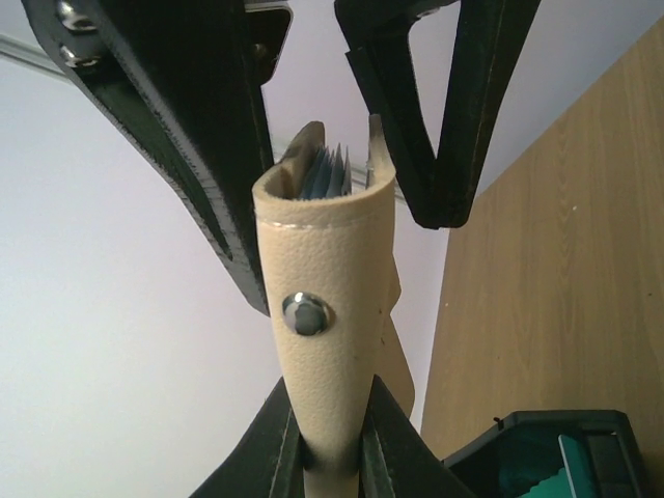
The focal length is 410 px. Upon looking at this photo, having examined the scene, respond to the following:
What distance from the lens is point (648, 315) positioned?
29.7cm

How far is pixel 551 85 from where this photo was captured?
21.00 inches

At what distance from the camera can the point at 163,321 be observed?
1.952 ft

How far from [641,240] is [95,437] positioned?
638mm

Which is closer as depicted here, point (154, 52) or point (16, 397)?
point (154, 52)

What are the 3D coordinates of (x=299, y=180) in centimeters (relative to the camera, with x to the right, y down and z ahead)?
(-0.5, -1.2, 6.8)

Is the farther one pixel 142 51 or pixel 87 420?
pixel 87 420

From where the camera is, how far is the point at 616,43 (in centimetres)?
46.8

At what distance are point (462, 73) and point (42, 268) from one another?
0.66m

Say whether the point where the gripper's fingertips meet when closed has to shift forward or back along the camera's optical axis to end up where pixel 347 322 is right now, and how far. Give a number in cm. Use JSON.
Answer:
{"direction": "back", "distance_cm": 3.6}

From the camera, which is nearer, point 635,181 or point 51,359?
point 635,181

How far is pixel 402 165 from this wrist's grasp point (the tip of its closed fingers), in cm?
6.5

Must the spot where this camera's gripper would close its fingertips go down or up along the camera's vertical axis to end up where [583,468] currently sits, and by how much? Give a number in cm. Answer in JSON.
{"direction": "down", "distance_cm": 9.8}

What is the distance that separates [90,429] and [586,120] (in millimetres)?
712

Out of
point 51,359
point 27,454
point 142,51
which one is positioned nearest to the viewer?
point 142,51

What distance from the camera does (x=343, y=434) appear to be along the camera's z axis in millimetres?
71

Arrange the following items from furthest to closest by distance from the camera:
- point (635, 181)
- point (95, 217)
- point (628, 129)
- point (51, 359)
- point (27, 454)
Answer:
point (95, 217), point (51, 359), point (27, 454), point (628, 129), point (635, 181)

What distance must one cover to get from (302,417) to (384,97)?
8.4 cm

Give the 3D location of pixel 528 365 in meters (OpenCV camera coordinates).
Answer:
(0.200, 0.114, 0.409)

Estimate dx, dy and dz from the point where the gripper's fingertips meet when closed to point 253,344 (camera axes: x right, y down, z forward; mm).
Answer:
(-117, 105, 522)

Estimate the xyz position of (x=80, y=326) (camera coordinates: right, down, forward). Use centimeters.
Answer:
(-34.9, 10.2, 56.4)

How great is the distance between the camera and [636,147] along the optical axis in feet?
1.20

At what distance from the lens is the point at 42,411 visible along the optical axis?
0.52 meters

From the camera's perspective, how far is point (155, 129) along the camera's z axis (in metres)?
0.08

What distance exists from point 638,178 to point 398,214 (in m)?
0.46

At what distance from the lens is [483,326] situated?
1.712 feet

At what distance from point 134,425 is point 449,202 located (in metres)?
0.57
